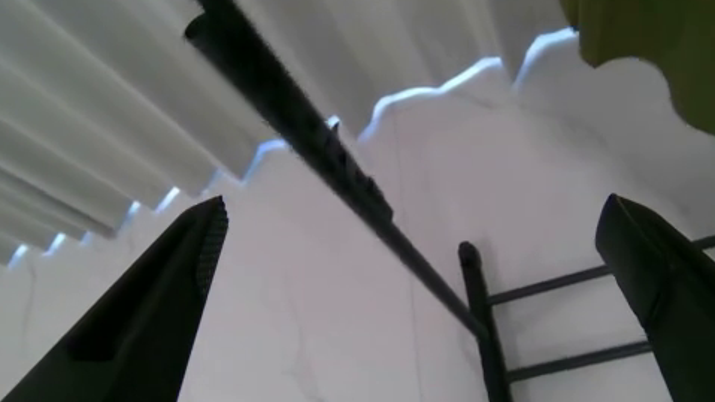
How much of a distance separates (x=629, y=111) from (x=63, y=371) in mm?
1059

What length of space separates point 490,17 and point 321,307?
720 millimetres

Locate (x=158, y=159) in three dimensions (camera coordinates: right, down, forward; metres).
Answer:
(-0.543, -0.114, 1.352)

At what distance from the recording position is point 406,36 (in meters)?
1.114

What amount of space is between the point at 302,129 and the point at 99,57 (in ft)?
2.950

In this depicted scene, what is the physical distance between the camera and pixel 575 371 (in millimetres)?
760

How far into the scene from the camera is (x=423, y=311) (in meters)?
0.941

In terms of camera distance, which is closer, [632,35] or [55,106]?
[632,35]

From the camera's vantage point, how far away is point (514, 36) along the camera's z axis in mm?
1080

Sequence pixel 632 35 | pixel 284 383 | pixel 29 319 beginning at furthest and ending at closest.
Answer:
pixel 29 319
pixel 284 383
pixel 632 35

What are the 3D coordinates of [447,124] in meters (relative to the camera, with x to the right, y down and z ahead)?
(0.216, -0.181, 1.161)

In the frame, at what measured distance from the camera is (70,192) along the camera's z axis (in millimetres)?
1457

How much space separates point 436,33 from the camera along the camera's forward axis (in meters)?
1.113

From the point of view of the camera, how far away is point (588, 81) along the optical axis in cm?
103.7

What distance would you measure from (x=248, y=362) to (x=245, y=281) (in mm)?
211

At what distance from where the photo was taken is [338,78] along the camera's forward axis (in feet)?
3.844

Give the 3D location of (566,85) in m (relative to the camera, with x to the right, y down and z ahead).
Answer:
(0.462, -0.253, 1.061)

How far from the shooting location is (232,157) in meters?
1.373

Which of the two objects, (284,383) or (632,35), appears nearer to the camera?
(632,35)

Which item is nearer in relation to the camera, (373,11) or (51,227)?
(373,11)

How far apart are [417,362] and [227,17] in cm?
73.2

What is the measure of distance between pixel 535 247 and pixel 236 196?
33.21 inches

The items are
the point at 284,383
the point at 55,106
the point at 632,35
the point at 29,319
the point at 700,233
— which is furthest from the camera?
the point at 29,319
